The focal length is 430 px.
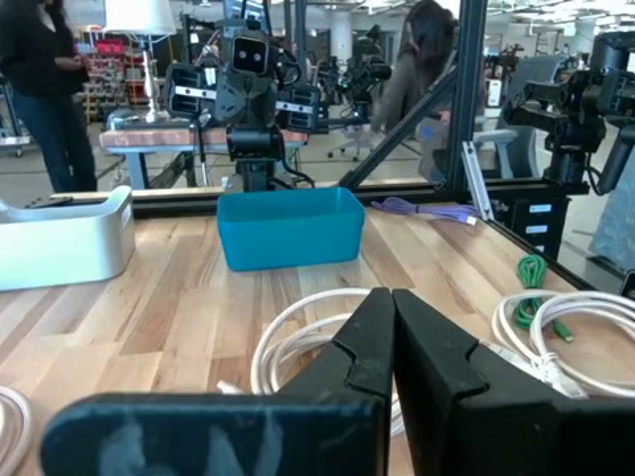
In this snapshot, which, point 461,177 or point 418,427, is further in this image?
point 461,177

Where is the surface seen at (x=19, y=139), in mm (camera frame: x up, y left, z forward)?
(932, 2809, 4267)

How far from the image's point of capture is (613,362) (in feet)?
1.178

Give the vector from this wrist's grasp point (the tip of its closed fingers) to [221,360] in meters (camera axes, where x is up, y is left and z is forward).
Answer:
(-0.090, 0.104, 0.284)

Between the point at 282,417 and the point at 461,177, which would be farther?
the point at 461,177

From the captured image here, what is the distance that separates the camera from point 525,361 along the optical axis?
0.351 metres

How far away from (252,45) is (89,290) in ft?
1.180

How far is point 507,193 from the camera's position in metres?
0.782

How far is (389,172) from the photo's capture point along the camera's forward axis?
0.820m

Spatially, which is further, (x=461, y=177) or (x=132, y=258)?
(x=461, y=177)

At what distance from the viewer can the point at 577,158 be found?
0.801 meters

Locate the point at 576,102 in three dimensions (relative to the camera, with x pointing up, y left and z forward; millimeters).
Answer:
(249, -475, 747)

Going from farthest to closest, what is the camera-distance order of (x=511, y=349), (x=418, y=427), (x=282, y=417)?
(x=511, y=349) > (x=418, y=427) > (x=282, y=417)

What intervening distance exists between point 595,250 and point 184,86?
257.7 cm

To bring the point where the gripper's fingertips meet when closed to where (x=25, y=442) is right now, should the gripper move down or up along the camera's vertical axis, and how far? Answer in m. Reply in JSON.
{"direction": "down", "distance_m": 0.125}

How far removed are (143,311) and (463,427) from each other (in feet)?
1.542

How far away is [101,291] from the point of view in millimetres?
518

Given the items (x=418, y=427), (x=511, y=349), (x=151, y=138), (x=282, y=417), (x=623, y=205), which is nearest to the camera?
(x=282, y=417)

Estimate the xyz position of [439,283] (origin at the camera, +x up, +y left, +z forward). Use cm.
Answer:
(-5.5, -14.7, 50.4)

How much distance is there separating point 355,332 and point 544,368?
32.2cm

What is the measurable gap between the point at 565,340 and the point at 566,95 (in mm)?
553

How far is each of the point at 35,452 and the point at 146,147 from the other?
1669 mm

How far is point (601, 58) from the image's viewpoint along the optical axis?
665mm

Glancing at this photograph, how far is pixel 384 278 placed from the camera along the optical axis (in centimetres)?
52.4

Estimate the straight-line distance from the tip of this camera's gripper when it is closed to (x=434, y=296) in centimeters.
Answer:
39.0

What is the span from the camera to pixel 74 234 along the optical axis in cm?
49.4

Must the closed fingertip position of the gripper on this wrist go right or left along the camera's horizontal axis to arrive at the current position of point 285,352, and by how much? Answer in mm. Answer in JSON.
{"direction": "left", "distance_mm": 47}
